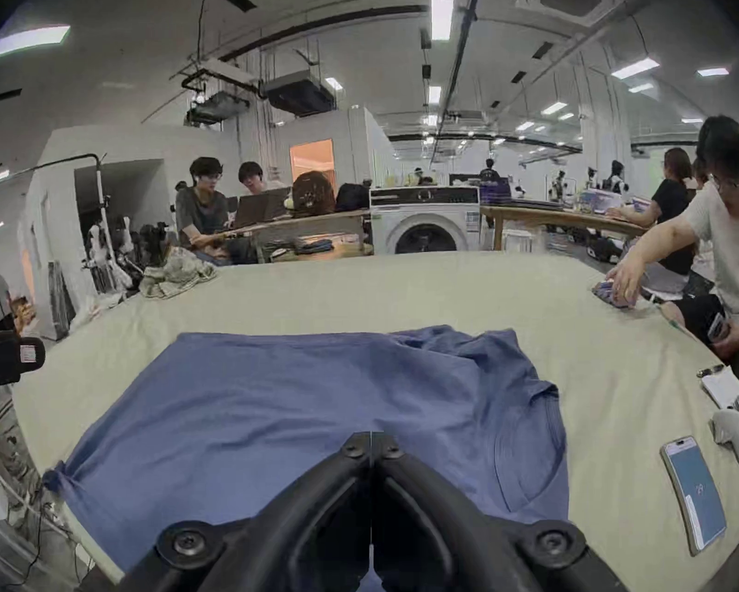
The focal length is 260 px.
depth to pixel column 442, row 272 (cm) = 76.6
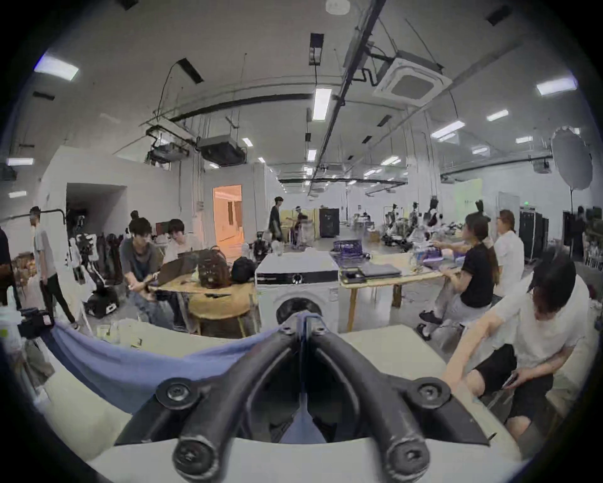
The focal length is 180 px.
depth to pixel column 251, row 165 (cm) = 570.3
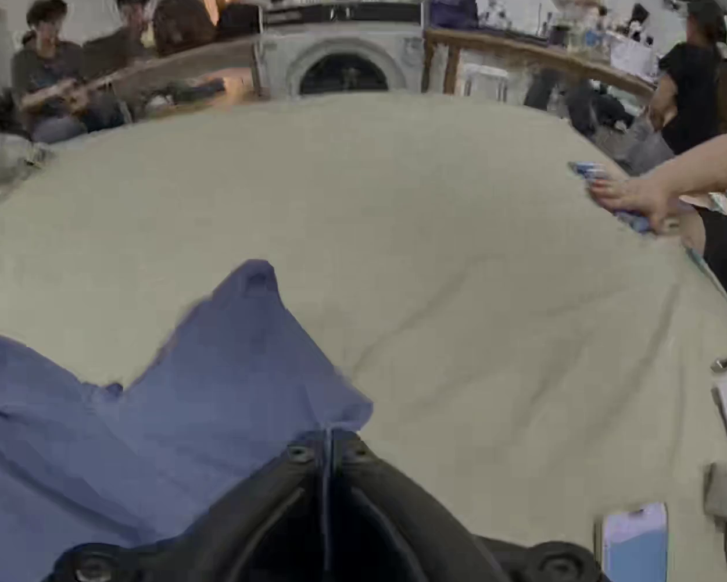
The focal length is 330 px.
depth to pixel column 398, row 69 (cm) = 104.0
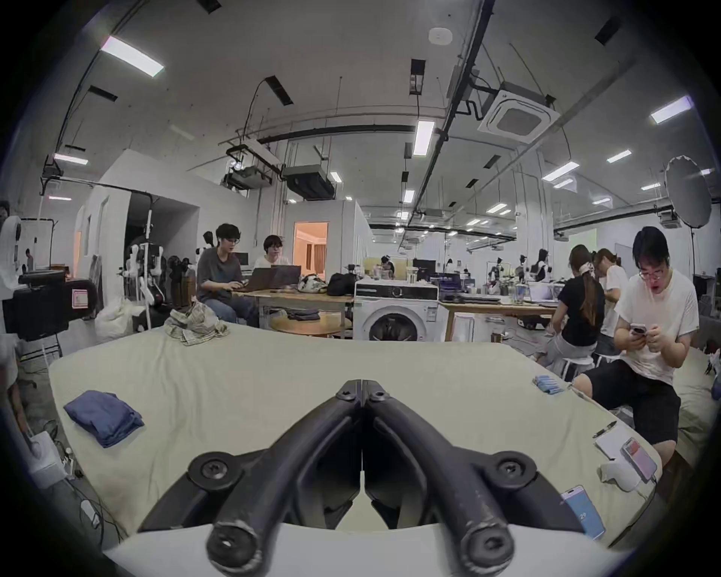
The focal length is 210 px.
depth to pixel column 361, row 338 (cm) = 150.0
